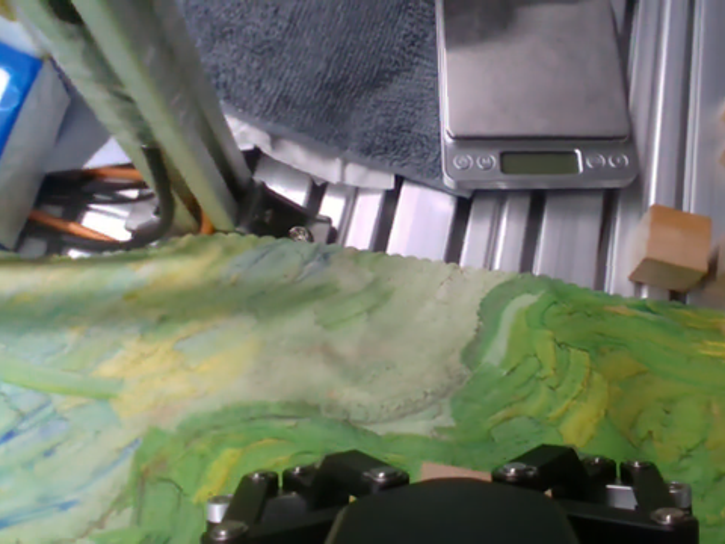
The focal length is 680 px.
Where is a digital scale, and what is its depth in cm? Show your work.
Location: (536, 130)
Endpoints: (439, 95), (623, 93)
Span in pixels = √((623 − 439)² + (95 − 93)²) = 184 px
True span ≈ 10.4 cm
Distance = focal length × true span ÷ span in pixels = 680 × 10.4 ÷ 184 = 38.4 cm
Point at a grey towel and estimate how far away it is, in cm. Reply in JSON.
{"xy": [322, 65], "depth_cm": 37.3}
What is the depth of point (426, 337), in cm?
34.1
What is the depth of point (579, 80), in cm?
38.5
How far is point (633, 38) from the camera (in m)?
0.430
